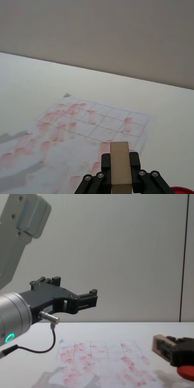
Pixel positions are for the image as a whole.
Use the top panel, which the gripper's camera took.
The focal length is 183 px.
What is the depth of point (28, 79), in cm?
48.5
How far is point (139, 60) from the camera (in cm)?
46.8
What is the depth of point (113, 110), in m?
0.368
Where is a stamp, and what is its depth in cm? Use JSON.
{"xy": [120, 171], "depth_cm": 15.4}
